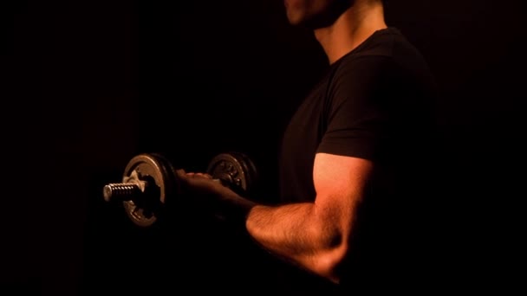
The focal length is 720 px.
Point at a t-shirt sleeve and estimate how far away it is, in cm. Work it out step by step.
Pixel: (358, 109)
Opposite edges: (349, 155), (367, 56)
Size in the image = sqrt((367 - 349)^2 + (155 - 56)^2) = 101 px
Real size: about 16.7 cm
Depth = focal length * real size / size in the image = 720 * 16.7 / 101 = 119.0 cm
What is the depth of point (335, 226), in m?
1.180
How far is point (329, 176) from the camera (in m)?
1.186
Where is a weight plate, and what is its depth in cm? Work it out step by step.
Pixel: (152, 189)
Opposite edges: (142, 226), (151, 154)
Size in the image = sqrt((151 - 142)^2 + (226 - 154)^2) = 73 px
Real size: about 14.2 cm
Depth = focal length * real size / size in the image = 720 * 14.2 / 73 = 140.1 cm
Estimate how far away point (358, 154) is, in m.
1.164
